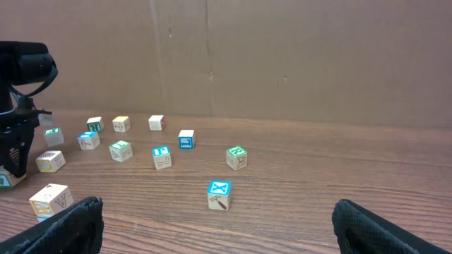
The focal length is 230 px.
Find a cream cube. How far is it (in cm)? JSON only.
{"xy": [52, 200], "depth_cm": 29.1}
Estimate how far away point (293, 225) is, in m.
0.31
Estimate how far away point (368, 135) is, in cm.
52.5
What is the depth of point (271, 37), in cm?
53.5
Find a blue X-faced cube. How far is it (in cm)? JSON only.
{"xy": [187, 133], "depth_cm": 49.3}
